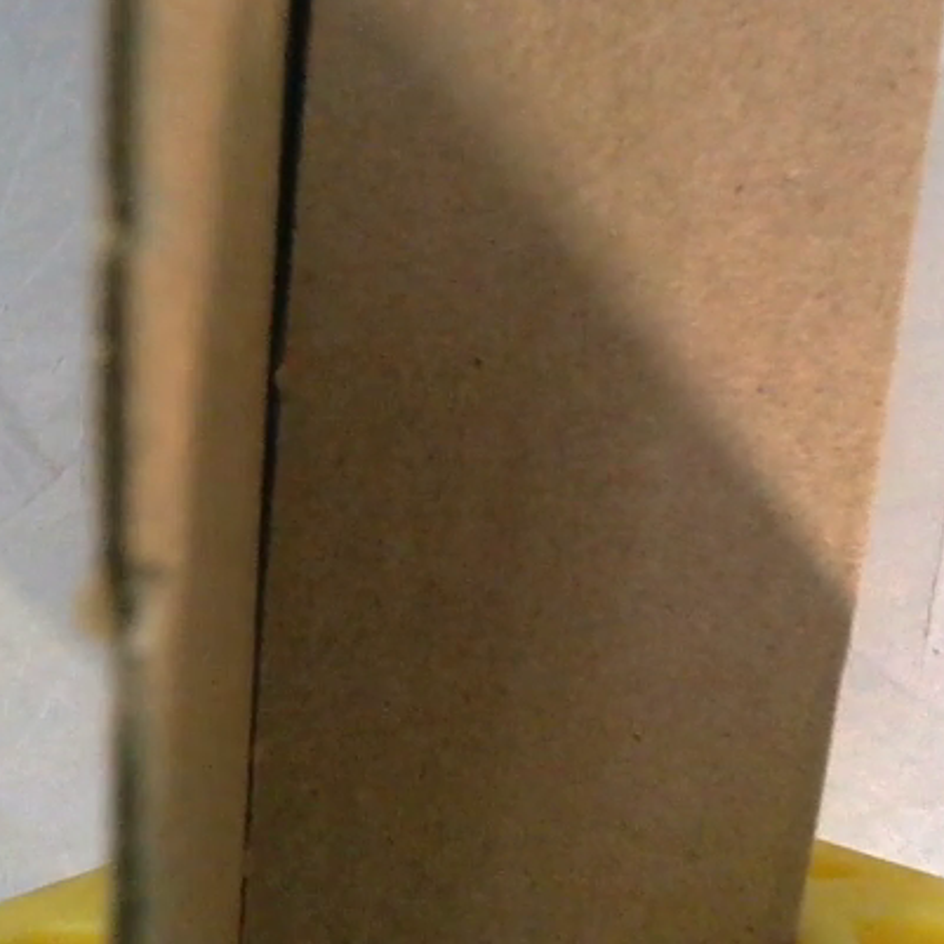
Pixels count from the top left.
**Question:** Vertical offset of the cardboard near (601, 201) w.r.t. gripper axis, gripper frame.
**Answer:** Around 2.6 inches up, I think.

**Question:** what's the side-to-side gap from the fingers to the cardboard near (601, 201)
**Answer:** Estimate: 0.3 inches right.

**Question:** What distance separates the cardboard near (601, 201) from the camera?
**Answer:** The depth is 2.3 inches.

